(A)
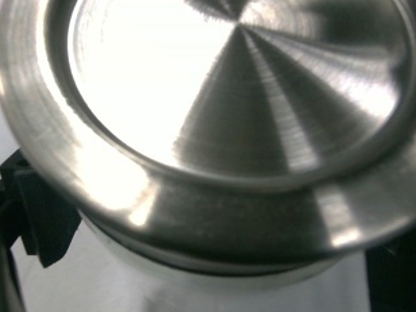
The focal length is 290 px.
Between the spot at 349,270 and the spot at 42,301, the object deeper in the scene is the spot at 349,270.
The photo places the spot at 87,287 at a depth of 6.5 inches.
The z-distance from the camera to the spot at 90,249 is 6.9 inches.
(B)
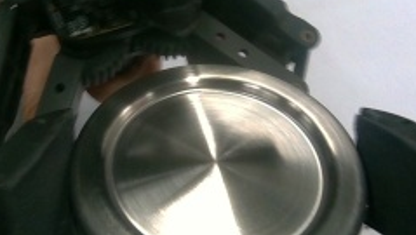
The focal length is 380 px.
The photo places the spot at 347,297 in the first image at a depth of 7.1 inches.
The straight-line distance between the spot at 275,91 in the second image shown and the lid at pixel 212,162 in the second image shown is 1.0 inches.
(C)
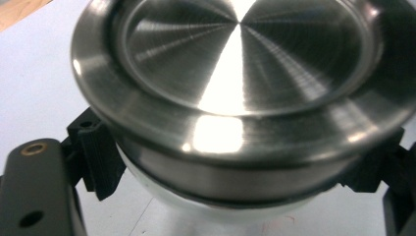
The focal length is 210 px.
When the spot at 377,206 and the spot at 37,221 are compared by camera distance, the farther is the spot at 377,206.
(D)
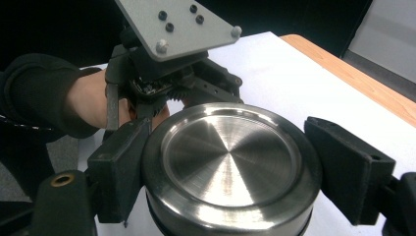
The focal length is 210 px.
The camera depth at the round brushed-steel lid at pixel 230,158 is 3.2 inches.
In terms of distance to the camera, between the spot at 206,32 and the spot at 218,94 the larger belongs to the spot at 218,94.
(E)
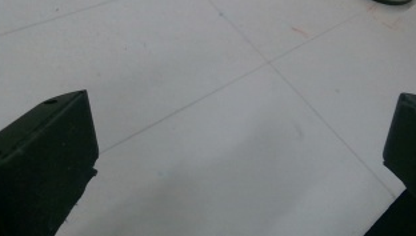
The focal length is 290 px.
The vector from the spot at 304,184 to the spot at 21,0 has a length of 7.8 inches.
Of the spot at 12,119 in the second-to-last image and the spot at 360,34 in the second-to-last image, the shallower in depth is the spot at 12,119 in the second-to-last image.
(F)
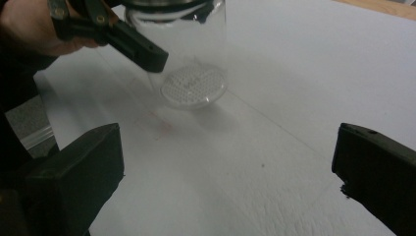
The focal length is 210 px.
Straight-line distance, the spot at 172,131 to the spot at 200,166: 2.2 inches.
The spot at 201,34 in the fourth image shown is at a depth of 5.2 inches.
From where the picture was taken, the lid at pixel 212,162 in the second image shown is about 3.3 inches away.
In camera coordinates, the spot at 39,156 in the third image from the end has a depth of 17.2 inches.
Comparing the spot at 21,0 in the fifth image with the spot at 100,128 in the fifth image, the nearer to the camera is the spot at 100,128 in the fifth image.
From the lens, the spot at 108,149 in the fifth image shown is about 5.6 inches away.
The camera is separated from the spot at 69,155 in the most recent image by 2.5 inches.
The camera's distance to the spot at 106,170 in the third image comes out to 3.1 inches.
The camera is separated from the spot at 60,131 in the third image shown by 8.2 inches.
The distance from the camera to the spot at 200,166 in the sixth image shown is 8.2 inches.
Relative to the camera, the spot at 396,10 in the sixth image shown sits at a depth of 15.2 inches.
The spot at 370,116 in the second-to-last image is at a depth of 6.9 inches.
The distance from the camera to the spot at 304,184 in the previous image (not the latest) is 5.8 inches.
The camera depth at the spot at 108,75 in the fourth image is 6.0 inches.
